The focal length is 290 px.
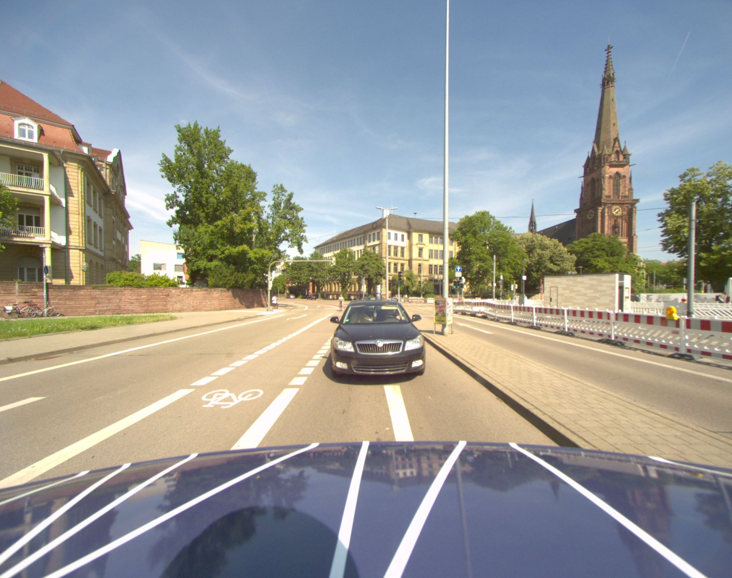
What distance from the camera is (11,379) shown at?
6298mm

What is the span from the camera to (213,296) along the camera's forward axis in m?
28.3

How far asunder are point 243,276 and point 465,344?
27.2 meters

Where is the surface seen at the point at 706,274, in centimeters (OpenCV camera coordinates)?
(4845, -200, 4063)

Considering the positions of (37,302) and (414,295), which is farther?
(414,295)

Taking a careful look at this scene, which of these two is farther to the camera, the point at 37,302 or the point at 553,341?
the point at 37,302

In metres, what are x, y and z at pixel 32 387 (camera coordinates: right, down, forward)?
(-6.64, 1.97, 5.65)

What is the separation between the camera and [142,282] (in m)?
23.1

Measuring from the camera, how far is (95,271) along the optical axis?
32.9 m

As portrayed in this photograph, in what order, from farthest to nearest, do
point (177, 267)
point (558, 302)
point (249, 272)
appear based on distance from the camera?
point (177, 267), point (249, 272), point (558, 302)

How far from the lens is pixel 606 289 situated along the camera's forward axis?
16186 mm

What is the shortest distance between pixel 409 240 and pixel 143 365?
76820 millimetres

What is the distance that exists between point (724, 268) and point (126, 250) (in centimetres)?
9820

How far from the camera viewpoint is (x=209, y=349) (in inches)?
371

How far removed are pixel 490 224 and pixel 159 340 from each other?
2518 inches

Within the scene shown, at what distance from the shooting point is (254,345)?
10.1 metres

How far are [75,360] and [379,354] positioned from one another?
30.0 ft

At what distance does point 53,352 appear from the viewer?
8.61 metres

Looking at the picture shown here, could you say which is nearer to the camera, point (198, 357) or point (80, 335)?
point (198, 357)

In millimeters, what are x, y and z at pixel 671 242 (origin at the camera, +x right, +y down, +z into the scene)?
(43606, -6593, 40949)

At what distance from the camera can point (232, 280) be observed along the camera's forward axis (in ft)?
97.7

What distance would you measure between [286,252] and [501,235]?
155 feet

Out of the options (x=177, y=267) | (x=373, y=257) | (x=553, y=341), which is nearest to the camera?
(x=553, y=341)
